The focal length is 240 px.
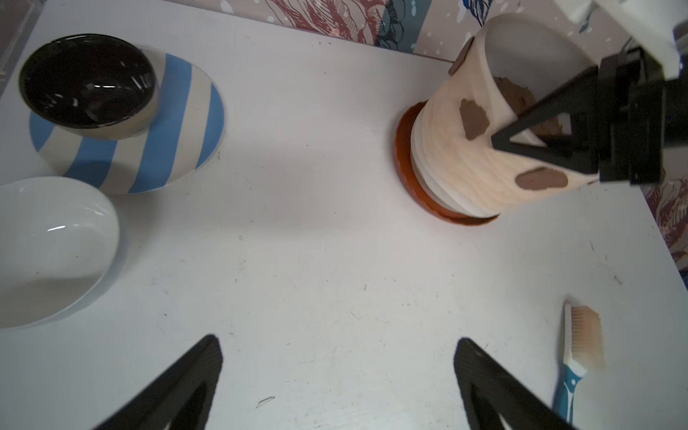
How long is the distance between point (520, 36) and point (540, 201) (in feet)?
0.939

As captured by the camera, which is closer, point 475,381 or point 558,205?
point 475,381

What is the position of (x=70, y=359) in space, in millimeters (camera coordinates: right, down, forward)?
(-253, 132, 226)

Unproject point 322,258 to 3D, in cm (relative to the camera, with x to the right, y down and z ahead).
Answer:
(-2.2, 5.9, 31.4)

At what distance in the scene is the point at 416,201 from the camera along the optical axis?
0.378 metres

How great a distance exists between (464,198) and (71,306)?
403 mm

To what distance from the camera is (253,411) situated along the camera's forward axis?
0.248 metres

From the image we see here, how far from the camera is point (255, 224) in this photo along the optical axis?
307mm

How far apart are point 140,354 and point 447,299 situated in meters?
0.363

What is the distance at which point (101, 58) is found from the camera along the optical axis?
0.272 meters

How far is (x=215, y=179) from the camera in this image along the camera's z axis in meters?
0.311

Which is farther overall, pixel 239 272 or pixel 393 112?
pixel 393 112

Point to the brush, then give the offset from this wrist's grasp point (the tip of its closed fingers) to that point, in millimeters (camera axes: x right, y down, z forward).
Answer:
(582, 335), offset (349, 118, 251)

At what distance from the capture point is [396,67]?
1.524 ft

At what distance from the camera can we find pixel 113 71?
0.919ft

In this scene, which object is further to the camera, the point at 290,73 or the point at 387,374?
the point at 290,73

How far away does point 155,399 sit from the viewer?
0.064 metres

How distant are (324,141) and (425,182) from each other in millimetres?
159

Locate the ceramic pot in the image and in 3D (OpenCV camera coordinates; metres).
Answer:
(457, 163), at (0.142, -0.053, 0.291)
